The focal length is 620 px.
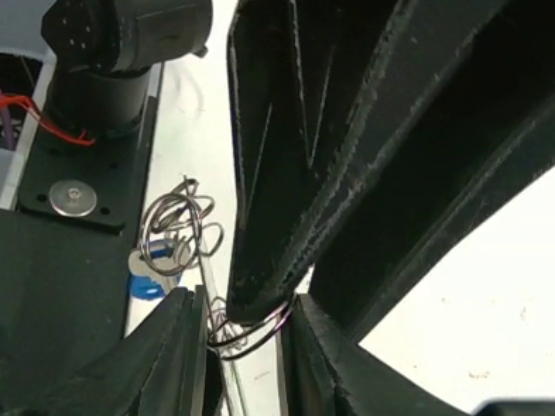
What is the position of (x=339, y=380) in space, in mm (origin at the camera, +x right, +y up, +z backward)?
(9, -25, -88)

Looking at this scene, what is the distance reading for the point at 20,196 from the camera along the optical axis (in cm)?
38.1

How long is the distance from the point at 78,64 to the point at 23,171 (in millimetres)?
85

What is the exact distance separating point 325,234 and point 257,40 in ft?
0.183

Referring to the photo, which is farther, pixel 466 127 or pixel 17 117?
pixel 17 117

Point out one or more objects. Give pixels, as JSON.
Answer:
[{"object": "blue tag", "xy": [147, 285]}]

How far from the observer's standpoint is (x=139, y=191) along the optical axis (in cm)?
42.8

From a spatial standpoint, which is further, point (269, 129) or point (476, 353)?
point (476, 353)

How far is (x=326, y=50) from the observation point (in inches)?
5.42

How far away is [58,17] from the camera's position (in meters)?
0.356

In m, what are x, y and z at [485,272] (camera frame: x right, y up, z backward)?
(0.172, -0.054, -0.513)

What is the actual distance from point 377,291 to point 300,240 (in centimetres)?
2.6

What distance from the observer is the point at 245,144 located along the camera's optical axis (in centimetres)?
14.9

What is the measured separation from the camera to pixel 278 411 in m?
0.369

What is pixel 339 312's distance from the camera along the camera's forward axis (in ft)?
0.482

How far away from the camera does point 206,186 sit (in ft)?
1.484

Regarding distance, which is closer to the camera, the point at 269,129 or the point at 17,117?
the point at 269,129

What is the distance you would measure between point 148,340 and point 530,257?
505 mm
